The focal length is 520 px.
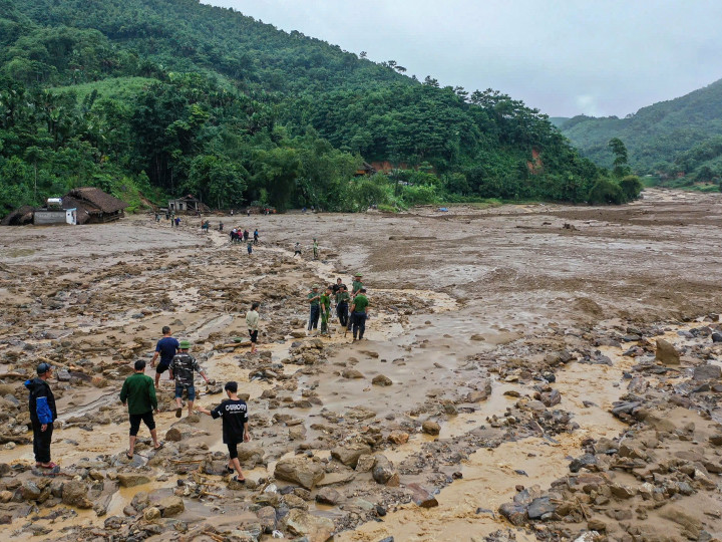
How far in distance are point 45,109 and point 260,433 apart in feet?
193

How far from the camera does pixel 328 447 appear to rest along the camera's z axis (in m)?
8.19

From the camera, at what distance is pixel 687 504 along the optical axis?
624 cm

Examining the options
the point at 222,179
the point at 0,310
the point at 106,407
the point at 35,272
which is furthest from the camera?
the point at 222,179

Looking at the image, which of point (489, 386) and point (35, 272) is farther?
point (35, 272)

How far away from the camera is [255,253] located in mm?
31409

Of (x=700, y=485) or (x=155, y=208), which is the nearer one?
(x=700, y=485)

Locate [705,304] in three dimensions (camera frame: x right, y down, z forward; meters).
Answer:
(12.04, 1.18, 17.32)

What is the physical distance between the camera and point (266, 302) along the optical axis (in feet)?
61.5

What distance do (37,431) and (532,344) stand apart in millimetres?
10528

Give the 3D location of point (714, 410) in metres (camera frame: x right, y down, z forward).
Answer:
(6.56, 2.58, 9.19)

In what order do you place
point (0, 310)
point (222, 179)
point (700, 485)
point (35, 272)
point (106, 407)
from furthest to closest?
point (222, 179) → point (35, 272) → point (0, 310) → point (106, 407) → point (700, 485)

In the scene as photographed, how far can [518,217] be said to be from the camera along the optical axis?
2157 inches

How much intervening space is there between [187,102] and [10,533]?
63.3 metres

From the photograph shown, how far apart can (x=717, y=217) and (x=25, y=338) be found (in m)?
59.0

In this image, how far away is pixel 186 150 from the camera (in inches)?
2435

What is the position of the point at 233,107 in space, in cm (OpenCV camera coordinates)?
(-1864, -2402, 7935)

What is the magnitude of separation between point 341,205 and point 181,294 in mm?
41799

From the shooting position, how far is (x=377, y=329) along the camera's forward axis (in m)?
15.4

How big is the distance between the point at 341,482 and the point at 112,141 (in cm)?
6202

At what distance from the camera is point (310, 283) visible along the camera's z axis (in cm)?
2182

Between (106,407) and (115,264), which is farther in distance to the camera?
(115,264)

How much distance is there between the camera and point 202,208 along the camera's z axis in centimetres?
5617
